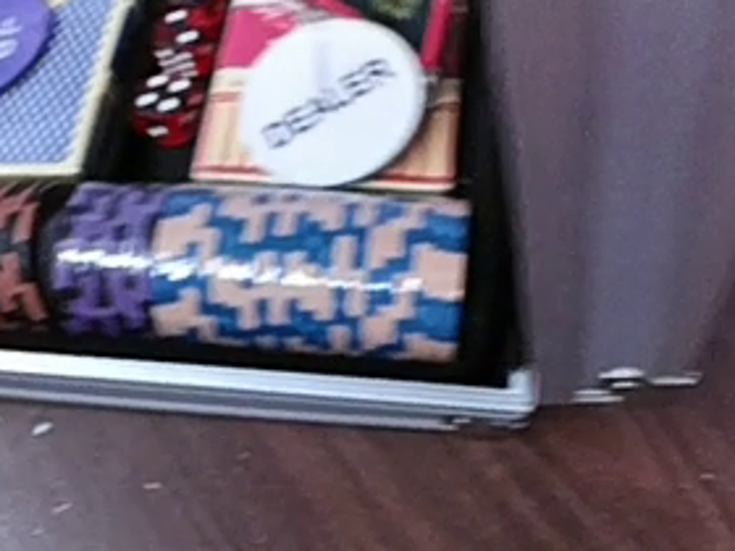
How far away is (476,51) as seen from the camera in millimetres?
224

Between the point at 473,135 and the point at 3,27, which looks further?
the point at 3,27

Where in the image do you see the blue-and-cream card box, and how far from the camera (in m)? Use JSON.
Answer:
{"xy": [38, 61], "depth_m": 0.244}

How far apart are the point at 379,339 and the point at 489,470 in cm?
4.8

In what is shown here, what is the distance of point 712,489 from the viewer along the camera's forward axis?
0.21m

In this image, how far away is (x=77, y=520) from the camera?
215mm

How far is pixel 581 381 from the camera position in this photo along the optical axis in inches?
6.71

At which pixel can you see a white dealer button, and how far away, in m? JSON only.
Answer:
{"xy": [329, 101], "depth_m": 0.221}

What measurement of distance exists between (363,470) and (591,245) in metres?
0.12

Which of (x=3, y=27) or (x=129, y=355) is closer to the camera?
(x=129, y=355)

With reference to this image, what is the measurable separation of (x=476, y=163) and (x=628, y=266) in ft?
0.30

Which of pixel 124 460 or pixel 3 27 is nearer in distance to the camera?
pixel 124 460

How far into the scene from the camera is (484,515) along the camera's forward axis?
0.21 metres

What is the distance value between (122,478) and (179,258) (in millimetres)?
64

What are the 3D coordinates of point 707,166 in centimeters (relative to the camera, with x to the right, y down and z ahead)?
(4.0, -1.4, 10.0)

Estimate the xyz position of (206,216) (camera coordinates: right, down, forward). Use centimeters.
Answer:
(-3.6, -1.4, 19.8)

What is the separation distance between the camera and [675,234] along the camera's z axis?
116mm

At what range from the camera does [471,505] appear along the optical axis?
21.2cm

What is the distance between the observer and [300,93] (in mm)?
224
